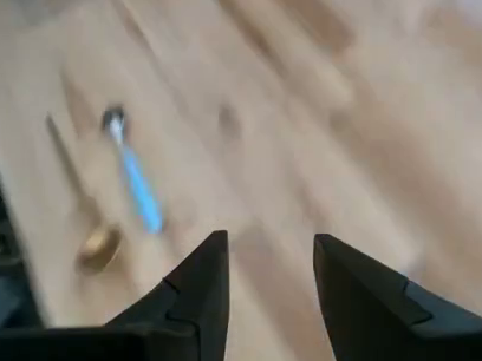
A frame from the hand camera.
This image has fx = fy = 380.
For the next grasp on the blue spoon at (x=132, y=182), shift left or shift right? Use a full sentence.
In this image, the blue spoon at (x=132, y=182) sits on the gripper's left.

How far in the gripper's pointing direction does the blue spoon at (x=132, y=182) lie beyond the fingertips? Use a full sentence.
The forward distance from the fingertips along the tool axis to the blue spoon at (x=132, y=182) is 26.6 centimetres.

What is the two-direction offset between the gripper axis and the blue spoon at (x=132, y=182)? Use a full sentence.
The alignment correction needed for the blue spoon at (x=132, y=182) in the end effector's frame is 12.5 centimetres left and 8.2 centimetres down.

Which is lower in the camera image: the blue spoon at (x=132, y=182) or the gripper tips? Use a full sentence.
The gripper tips are lower in the camera image.

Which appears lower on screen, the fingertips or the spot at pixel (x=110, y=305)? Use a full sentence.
In the image, the spot at pixel (x=110, y=305) appears lower than the fingertips.

